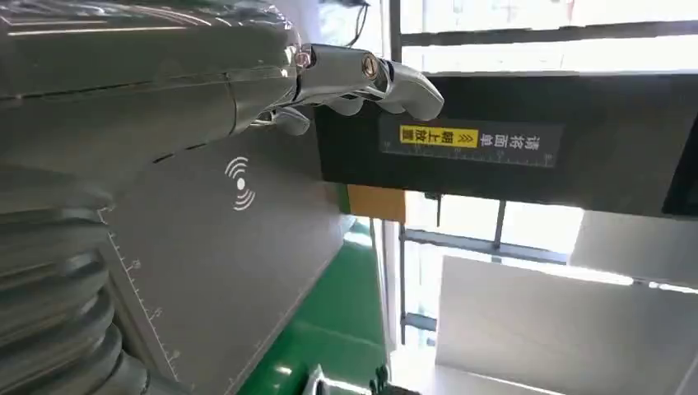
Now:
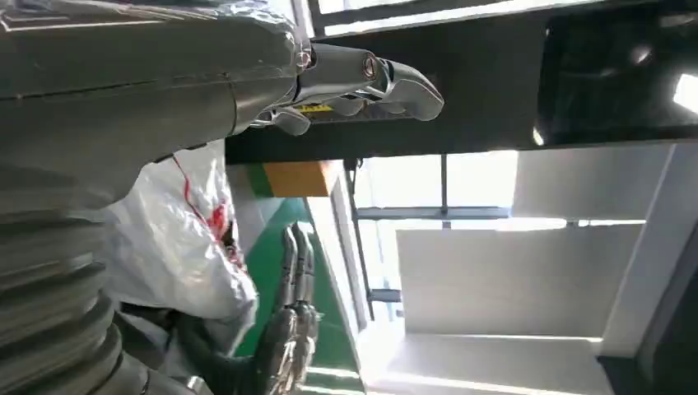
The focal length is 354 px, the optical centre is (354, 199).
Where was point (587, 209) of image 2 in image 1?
[659, 272]
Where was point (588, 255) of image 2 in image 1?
[654, 320]
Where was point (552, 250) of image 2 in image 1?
[611, 307]
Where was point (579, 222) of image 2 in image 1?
[650, 283]
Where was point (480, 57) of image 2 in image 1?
[615, 116]
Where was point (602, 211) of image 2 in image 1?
[675, 276]
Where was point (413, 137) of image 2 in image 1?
[522, 185]
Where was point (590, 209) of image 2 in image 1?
[662, 273]
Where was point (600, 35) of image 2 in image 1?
out of view
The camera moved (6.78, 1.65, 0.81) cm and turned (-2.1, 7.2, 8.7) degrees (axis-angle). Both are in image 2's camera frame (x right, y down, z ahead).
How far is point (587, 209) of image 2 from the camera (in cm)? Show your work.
In image 1: (659, 272)
Lens distortion: small
Without the rotation = (659, 272) rotated by (2.1, -7.2, -8.7) degrees = (593, 213)
Disparity in x = 593 - 587 = 6 px, too small to triangulate
Depth ≈ 275.8 cm
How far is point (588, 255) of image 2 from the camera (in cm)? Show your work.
In image 1: (654, 320)
Lens distortion: small
Without the rotation = (654, 320) rotated by (2.1, -7.2, -8.7) degrees = (594, 257)
Disparity in x = 594 - 588 = 6 px, too small to triangulate
Depth ≈ 295.4 cm
